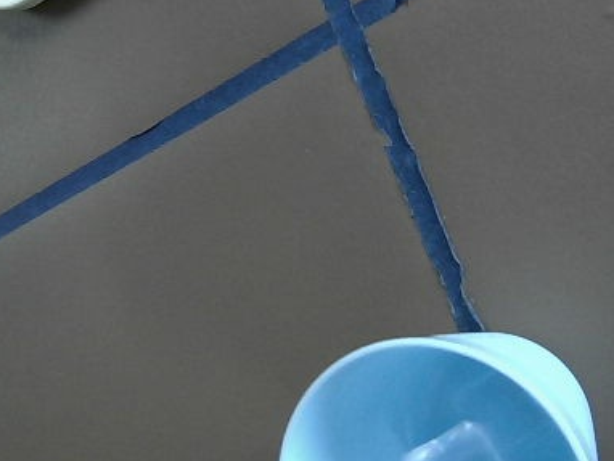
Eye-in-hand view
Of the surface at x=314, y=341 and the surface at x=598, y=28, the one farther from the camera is the surface at x=314, y=341.
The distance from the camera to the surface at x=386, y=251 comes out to 26.2 centimeters.
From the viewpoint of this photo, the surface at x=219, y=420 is 29.5 centimeters away.
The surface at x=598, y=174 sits 23.0 centimeters from the camera.
